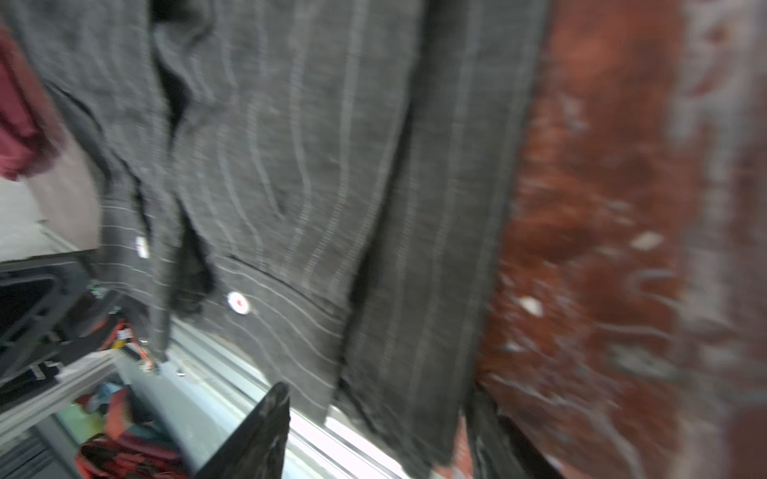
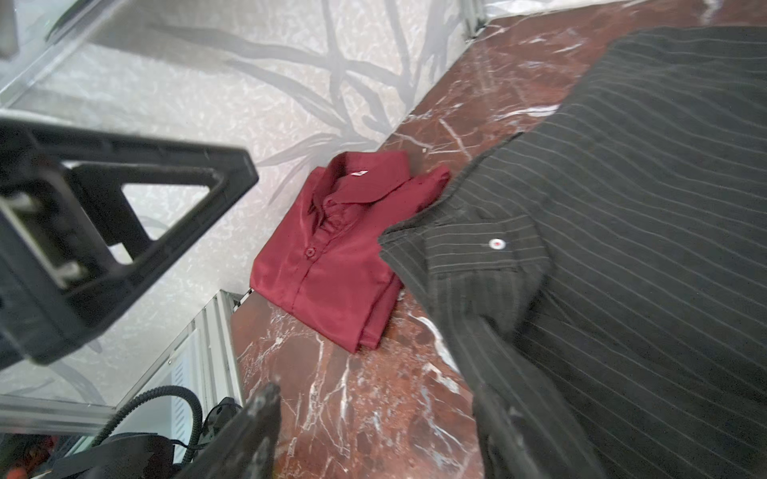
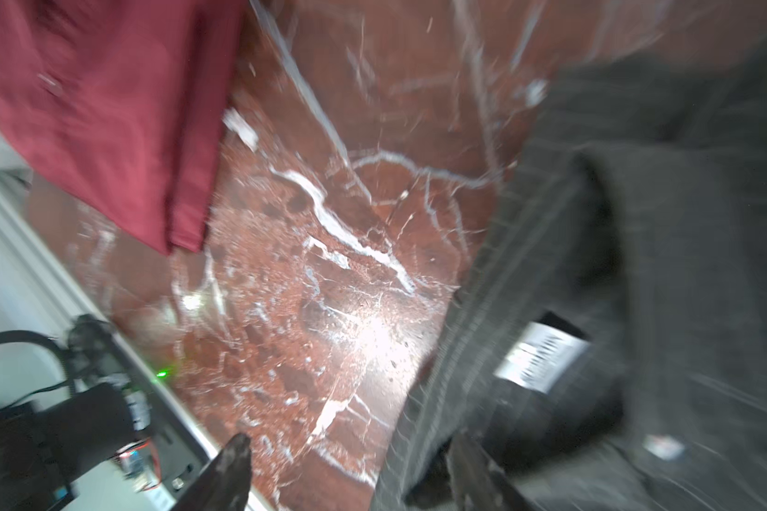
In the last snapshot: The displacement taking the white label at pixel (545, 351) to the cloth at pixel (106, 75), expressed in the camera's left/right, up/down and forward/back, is 24.8 cm to the left, 15.5 cm up and 6.9 cm forward.
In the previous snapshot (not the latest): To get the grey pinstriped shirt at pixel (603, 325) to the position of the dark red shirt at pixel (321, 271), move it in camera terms 24.3 cm to the left, 2.1 cm up and 15.5 cm forward.
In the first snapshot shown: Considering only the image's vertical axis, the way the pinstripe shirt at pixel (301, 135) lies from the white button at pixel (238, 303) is up.
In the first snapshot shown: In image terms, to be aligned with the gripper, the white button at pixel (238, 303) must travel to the right.
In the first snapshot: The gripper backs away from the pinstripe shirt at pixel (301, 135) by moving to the right.
